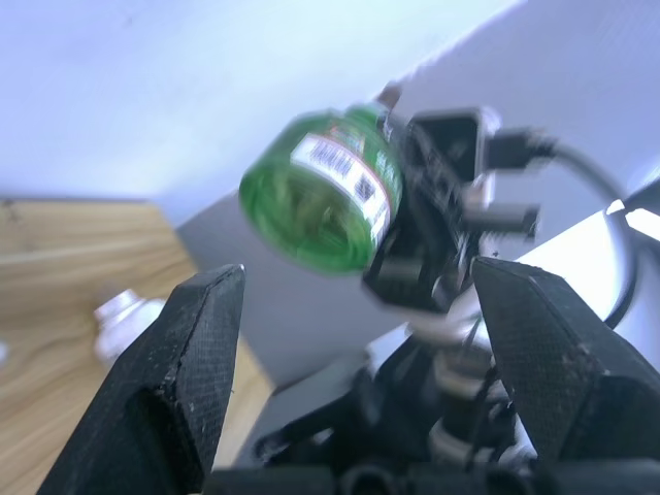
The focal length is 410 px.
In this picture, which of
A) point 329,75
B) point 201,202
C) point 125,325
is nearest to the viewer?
point 125,325

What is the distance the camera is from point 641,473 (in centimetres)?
4.9

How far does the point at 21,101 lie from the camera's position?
23.5 cm

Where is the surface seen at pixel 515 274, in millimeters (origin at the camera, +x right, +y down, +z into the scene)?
(39, 6, 85)

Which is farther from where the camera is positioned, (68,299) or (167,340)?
(68,299)

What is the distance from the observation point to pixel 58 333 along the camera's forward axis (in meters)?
0.283

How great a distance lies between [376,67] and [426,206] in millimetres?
473

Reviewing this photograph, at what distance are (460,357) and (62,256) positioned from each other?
12.51 inches

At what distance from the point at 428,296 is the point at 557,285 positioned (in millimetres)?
105

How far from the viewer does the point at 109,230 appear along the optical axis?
39.4 centimetres

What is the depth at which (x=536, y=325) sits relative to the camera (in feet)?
0.248

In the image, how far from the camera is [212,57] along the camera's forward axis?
0.311 meters

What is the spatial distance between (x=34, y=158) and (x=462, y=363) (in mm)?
346

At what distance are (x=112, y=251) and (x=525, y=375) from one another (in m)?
0.390

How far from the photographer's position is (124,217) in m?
0.431

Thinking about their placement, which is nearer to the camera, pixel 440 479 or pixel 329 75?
pixel 440 479

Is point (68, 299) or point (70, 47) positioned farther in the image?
point (68, 299)

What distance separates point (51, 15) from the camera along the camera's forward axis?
197mm

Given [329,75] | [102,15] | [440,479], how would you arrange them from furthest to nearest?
[329,75]
[102,15]
[440,479]

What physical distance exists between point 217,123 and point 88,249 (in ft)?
0.586

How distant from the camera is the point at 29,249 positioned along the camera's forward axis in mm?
299

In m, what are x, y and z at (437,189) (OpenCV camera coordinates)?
(0.045, -0.024, 0.169)

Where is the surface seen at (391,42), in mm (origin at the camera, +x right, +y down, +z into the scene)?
(79, -259, 516)
